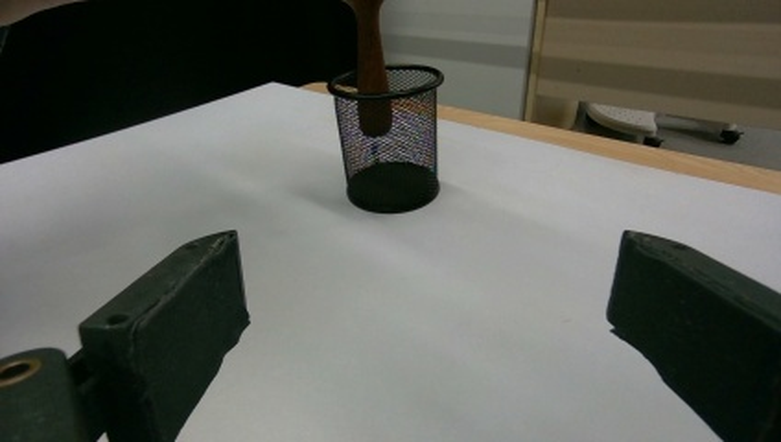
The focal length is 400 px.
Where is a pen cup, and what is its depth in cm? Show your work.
Pixel: (389, 157)
Endpoints: (341, 147), (435, 133)
Size in pixels = sqrt((435 - 341)**2 + (147 - 133)**2) = 95 px
True size ~ 7.5 cm
Distance = focal length * true size / size in pixels = 400 * 7.5 / 95 = 31.6 cm
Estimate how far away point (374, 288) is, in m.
0.257
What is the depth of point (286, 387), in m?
0.202
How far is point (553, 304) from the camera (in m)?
0.236
